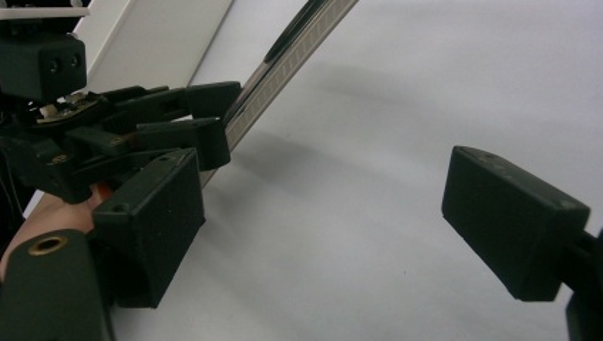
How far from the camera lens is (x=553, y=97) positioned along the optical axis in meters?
0.171

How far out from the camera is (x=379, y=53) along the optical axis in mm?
242

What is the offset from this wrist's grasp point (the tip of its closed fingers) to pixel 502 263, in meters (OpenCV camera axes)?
(0.039, 0.016, -0.039)

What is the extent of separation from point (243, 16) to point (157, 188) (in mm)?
337

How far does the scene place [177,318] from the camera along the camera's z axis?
0.831 ft

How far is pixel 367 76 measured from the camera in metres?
0.240

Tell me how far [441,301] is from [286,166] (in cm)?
14.2

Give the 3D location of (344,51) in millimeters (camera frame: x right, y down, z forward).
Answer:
(37, -100, 260)

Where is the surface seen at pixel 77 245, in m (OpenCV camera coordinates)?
(-0.047, 0.016, 0.064)

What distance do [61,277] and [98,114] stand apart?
16.1cm

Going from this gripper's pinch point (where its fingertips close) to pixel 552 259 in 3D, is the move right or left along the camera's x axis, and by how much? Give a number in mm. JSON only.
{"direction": "right", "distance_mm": 42}

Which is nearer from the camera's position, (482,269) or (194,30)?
(482,269)

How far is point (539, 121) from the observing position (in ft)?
0.560

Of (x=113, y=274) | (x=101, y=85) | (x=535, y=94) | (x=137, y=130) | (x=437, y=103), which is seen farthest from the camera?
(x=101, y=85)

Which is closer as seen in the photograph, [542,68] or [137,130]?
[137,130]

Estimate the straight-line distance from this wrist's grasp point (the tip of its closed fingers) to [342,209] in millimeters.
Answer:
104

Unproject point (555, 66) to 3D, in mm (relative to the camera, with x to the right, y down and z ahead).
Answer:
(146, -60, 177)

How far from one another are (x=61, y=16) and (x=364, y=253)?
220 mm

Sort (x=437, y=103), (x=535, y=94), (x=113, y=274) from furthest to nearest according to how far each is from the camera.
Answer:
(x=437, y=103), (x=535, y=94), (x=113, y=274)

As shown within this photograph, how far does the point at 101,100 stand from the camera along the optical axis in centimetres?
19.3

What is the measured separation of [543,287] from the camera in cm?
6.7

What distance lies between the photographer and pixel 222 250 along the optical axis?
0.253m

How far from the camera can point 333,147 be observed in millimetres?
234

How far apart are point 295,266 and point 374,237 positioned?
6.0 centimetres

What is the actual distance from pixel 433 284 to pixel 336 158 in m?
0.104

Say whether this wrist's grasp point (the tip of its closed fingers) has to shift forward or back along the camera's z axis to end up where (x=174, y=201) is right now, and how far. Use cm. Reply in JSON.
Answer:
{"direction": "back", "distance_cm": 3.3}
